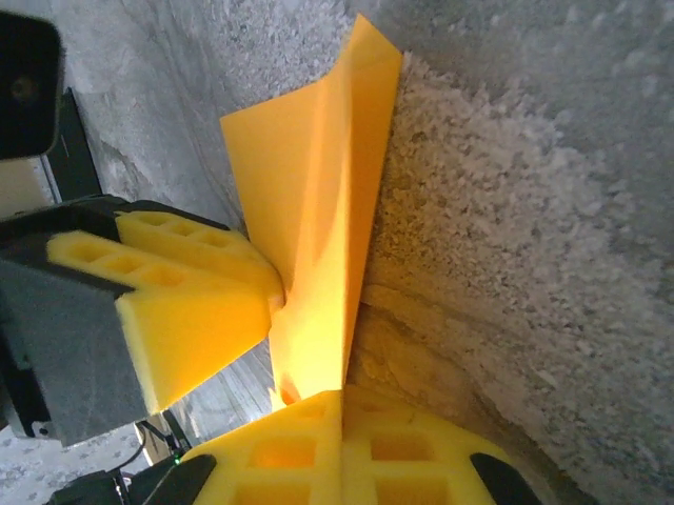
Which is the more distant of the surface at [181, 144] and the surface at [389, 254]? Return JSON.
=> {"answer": "surface at [181, 144]"}
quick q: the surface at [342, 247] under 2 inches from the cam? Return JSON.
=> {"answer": false}
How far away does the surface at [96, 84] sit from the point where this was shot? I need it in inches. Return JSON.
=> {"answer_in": 12.3}
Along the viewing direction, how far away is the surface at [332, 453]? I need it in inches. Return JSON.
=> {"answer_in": 2.5}
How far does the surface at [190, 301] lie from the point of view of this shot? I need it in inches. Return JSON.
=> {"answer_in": 4.2}
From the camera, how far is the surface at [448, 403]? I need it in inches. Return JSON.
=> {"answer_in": 3.5}
